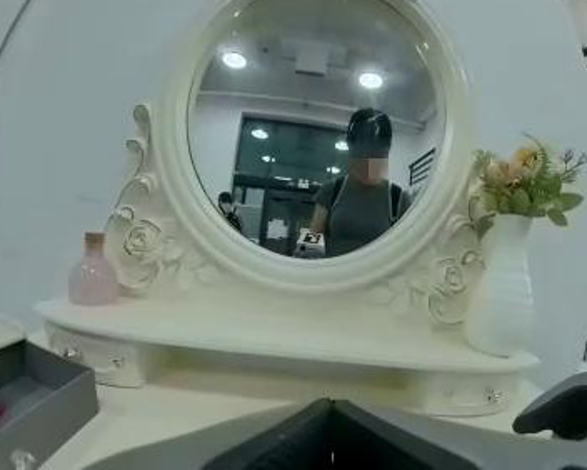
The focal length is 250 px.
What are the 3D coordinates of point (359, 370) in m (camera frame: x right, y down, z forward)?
(0.100, 0.210, 0.343)

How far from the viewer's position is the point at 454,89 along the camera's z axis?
391mm

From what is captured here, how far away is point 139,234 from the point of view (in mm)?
369

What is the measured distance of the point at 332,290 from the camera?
14.46 inches

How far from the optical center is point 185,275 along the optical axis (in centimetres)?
38.2

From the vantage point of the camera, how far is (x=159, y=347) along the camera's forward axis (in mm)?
307

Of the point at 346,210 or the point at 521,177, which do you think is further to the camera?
the point at 346,210

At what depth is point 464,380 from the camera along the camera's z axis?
244 mm

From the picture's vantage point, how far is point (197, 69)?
1.372 feet

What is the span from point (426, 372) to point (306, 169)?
14.18 inches

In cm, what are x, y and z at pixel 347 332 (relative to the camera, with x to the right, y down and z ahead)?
(8.0, 14.5, 34.9)

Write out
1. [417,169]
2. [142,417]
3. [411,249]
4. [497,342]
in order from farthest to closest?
[417,169], [411,249], [497,342], [142,417]

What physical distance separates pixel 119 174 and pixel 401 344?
529 mm

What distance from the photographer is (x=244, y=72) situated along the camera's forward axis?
432 millimetres

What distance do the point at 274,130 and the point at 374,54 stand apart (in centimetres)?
25.0

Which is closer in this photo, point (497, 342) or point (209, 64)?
point (497, 342)

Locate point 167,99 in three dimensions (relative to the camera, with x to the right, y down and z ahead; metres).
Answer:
(-0.211, -0.230, 0.392)

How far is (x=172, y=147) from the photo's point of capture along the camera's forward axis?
383 mm

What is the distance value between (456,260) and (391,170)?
0.19 metres

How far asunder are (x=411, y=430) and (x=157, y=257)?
0.41 metres

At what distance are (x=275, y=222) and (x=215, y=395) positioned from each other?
0.895 feet

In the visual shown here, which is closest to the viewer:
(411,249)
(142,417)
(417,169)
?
(142,417)

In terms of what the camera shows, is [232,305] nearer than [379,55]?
Yes
